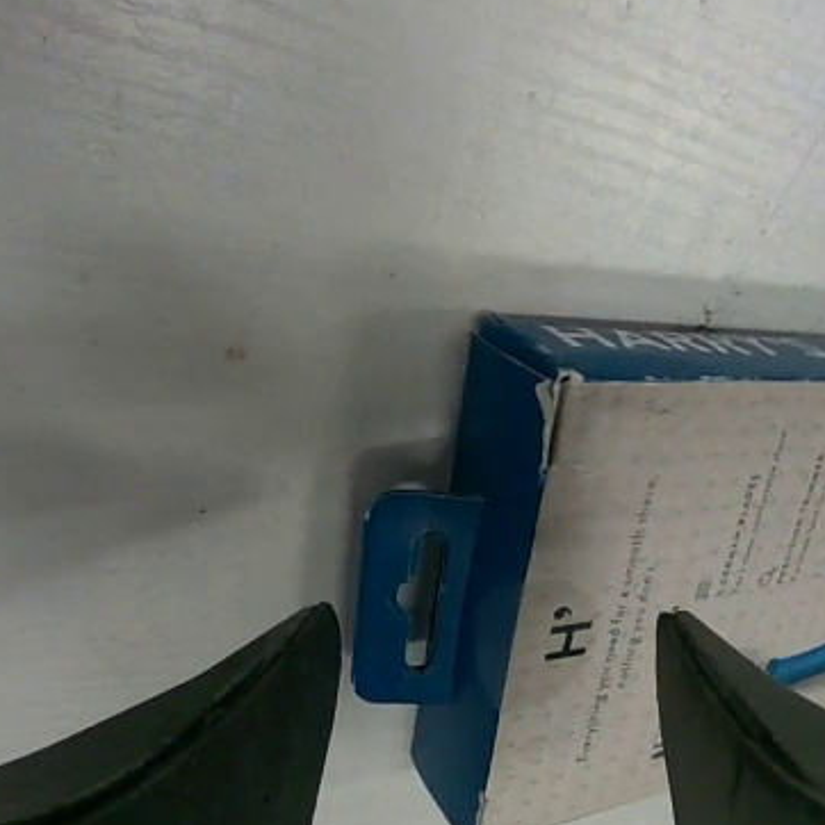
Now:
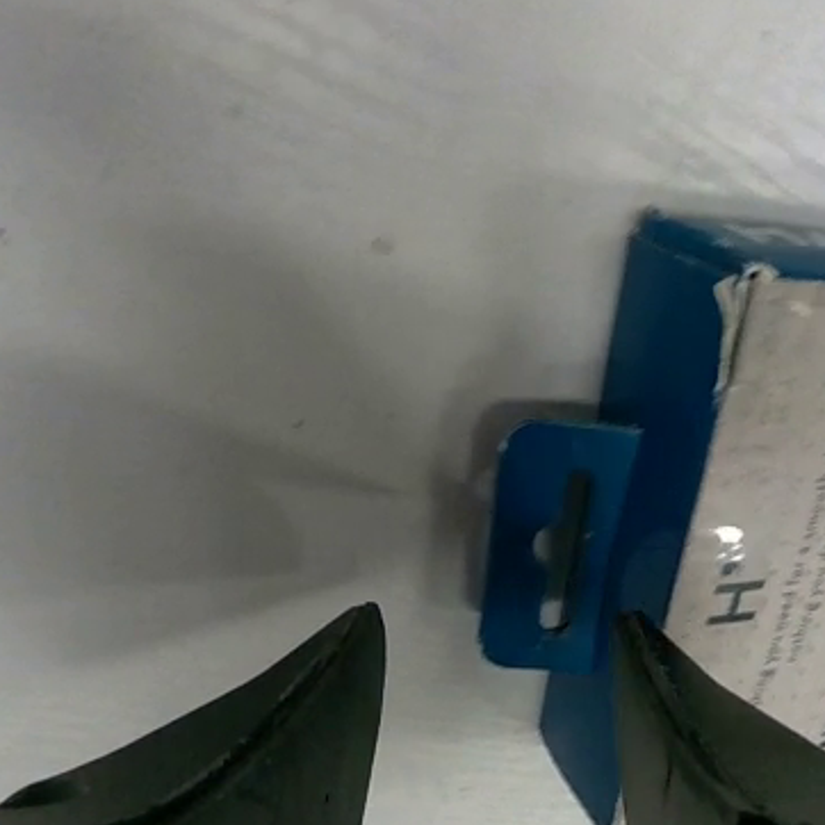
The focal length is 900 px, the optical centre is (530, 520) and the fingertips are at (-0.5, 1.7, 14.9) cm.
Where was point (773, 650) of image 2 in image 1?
[604, 679]
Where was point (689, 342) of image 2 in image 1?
[519, 428]
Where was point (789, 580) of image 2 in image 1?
[614, 619]
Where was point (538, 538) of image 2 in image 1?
[401, 591]
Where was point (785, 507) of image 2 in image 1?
[605, 560]
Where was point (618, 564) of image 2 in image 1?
[470, 610]
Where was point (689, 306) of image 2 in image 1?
[518, 397]
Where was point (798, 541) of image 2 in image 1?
[619, 587]
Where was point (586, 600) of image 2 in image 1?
[445, 641]
